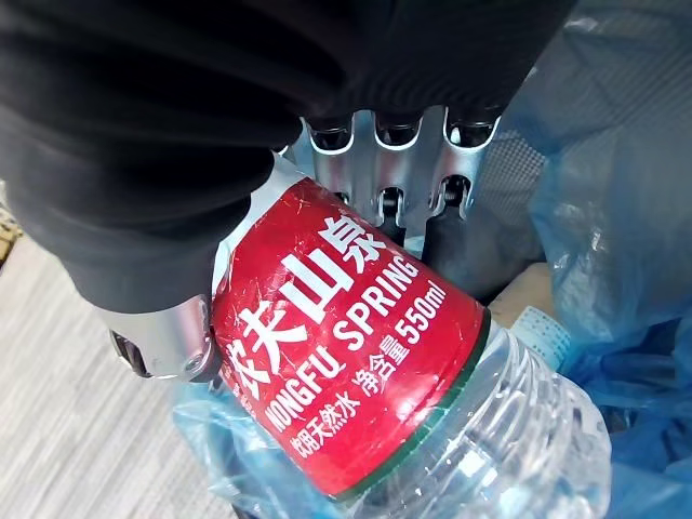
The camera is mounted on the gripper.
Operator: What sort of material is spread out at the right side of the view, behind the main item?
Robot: Crinkled blue plastic, like a bag
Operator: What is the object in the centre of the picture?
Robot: It is a clear plastic water bottle with a red Nongfu Spring label.
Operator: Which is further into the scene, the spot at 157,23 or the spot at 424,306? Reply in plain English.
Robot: Of the two, the spot at 157,23 and the spot at 424,306, the farther is the spot at 424,306.
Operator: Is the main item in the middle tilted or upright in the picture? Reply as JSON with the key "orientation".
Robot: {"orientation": "tilted"}
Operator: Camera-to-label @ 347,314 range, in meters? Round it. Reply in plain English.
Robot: The image puts the label @ 347,314 at a depth of 0.07 m.
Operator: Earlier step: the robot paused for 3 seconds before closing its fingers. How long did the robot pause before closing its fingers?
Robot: 3 seconds
